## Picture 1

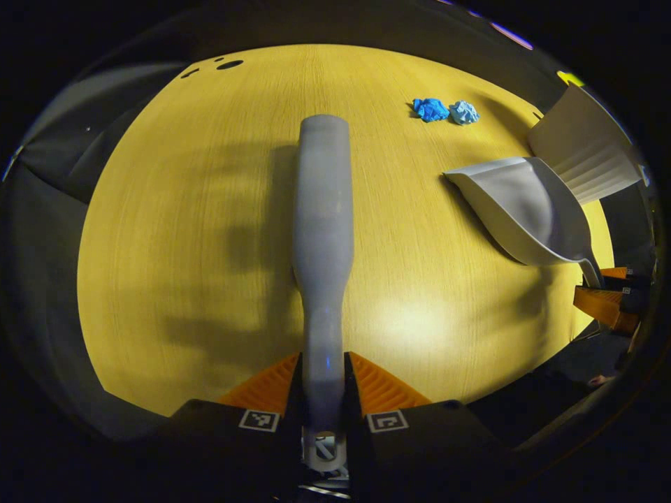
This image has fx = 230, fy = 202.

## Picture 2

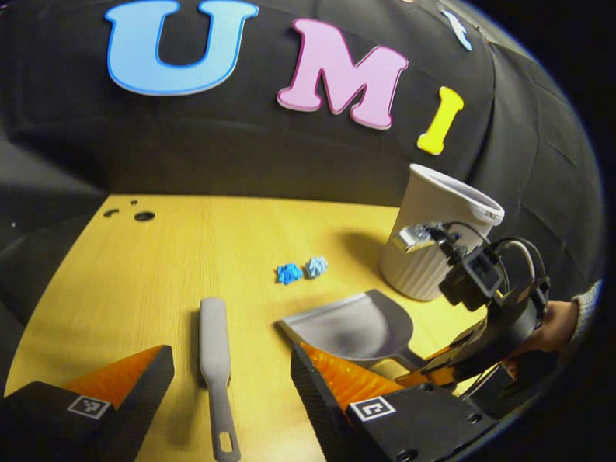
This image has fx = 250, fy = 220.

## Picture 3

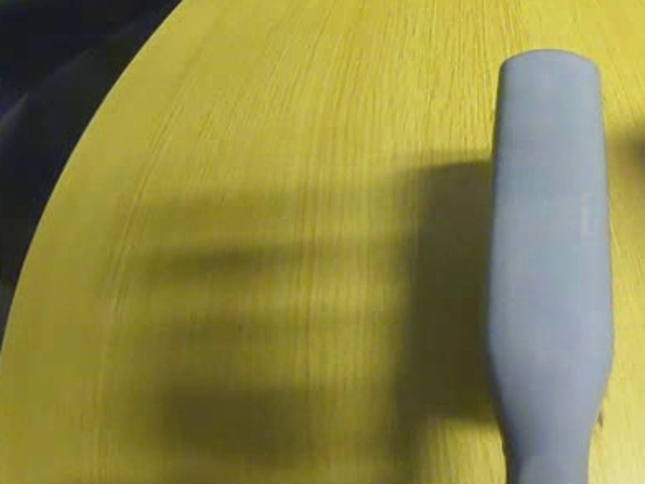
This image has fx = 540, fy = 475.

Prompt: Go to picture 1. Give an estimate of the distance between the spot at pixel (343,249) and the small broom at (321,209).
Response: around 0.026 m

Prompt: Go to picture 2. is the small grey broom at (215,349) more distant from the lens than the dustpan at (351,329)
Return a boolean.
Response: false

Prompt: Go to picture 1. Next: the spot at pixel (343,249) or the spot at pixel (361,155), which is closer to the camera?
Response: the spot at pixel (343,249)

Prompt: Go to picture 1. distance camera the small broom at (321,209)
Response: around 0.115 m

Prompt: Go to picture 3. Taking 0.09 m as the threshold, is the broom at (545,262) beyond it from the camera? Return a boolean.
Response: true

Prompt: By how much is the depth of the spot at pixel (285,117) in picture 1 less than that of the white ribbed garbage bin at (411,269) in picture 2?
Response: 0.239 m

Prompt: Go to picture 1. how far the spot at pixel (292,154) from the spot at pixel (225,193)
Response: around 0.071 m

